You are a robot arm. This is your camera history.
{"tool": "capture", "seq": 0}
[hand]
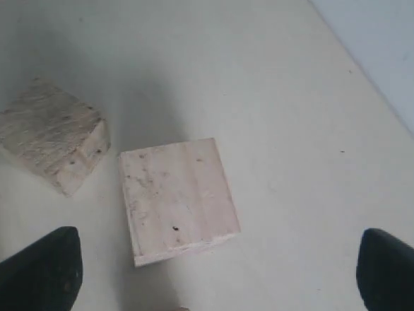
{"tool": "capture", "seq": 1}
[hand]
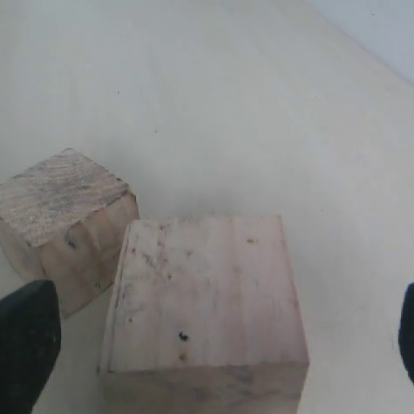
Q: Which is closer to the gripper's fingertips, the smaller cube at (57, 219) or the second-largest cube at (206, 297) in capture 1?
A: The second-largest cube
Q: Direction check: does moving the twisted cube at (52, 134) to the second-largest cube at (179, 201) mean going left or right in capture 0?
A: Right
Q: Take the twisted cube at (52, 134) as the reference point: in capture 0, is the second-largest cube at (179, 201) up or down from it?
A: Down
